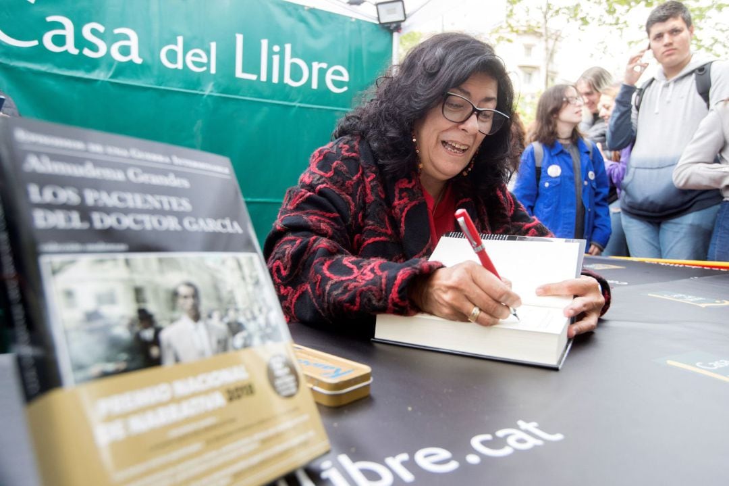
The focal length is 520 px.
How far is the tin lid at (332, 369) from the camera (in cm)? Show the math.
Opposite edges: (295, 358), (371, 380)
Physical span ≈ 9.2 cm
Span in pixels = √((371 − 295)² + (380 − 358)²) = 79 px
Distance = focal length × physical span ÷ span in pixels = 520 × 9.2 ÷ 79 = 60.6 cm
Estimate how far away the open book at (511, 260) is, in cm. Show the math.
Opposite edges: (376, 316), (570, 345)
Physical span ≈ 32.2 cm
Span in pixels = √((570 − 376)² + (345 − 316)²) = 196 px
Distance = focal length × physical span ÷ span in pixels = 520 × 32.2 ÷ 196 = 85.4 cm
